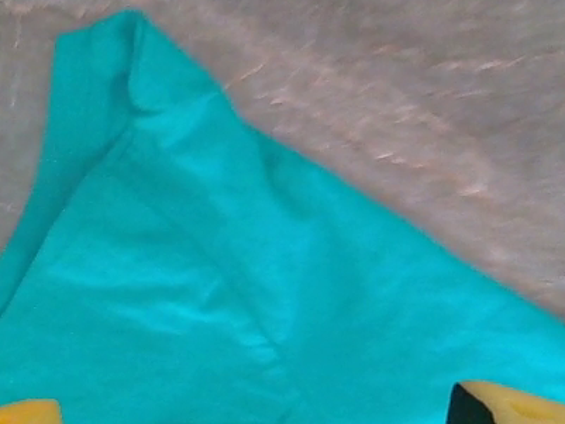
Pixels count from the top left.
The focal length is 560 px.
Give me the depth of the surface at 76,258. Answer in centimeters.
Approximately 21.4 cm.
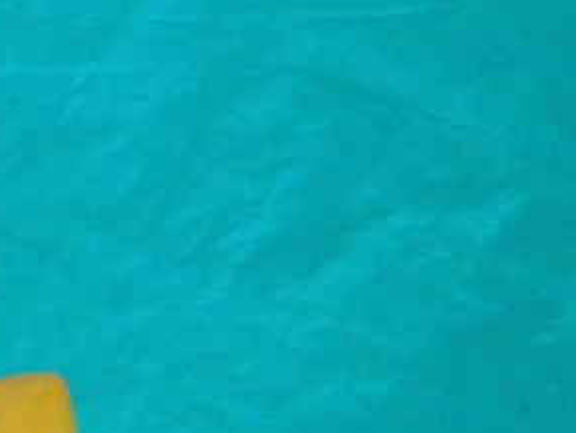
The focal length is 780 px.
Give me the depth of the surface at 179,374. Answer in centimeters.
Approximately 31.1 cm.
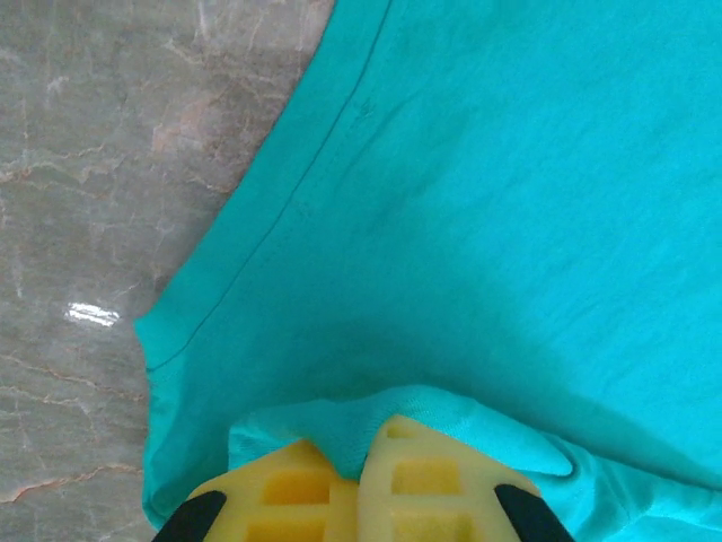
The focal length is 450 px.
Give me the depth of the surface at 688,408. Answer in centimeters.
Approximately 21.1 cm.
